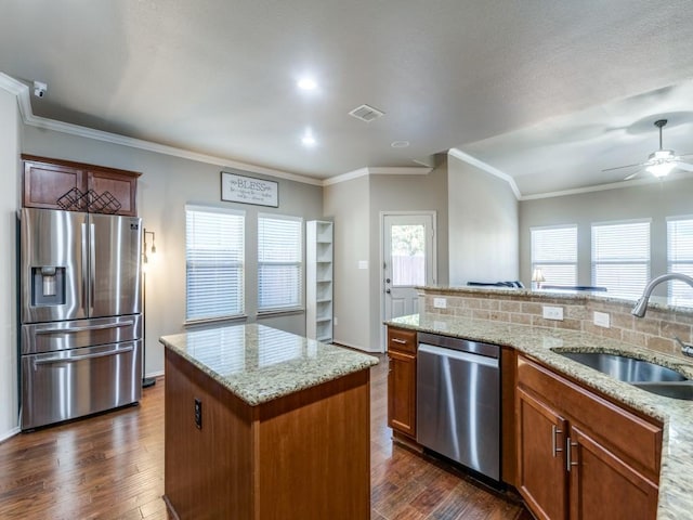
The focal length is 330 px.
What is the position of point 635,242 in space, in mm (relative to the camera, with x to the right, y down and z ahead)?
(5135, -318, 5922)

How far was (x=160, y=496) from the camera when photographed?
6.51 ft

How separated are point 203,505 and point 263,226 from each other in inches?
154

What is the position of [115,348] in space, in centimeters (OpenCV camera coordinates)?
(-214, 82, 309)

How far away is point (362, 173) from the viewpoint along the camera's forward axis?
5.14 meters

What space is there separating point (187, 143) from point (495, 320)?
3787 mm

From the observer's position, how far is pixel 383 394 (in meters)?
3.51

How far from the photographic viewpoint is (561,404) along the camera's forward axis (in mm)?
1516

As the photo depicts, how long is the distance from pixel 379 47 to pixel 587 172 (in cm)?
530

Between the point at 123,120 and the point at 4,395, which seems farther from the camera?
the point at 123,120

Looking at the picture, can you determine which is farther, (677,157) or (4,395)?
(677,157)

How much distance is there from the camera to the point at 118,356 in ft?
10.2

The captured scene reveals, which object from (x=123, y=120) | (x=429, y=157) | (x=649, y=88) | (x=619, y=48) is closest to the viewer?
(x=619, y=48)

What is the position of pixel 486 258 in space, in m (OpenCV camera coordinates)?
(2.43, -0.03, 5.78)

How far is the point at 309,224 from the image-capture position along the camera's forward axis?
215 inches

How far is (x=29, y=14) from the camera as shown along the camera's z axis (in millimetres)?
1917

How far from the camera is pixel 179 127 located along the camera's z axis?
11.3 feet

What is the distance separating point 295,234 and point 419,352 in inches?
138

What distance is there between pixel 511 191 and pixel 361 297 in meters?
4.06

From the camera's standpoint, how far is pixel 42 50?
2223mm

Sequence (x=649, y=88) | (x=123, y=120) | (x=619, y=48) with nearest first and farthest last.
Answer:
(x=619, y=48) < (x=649, y=88) < (x=123, y=120)

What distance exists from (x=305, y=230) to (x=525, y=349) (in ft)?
13.7

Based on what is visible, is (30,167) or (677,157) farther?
(677,157)
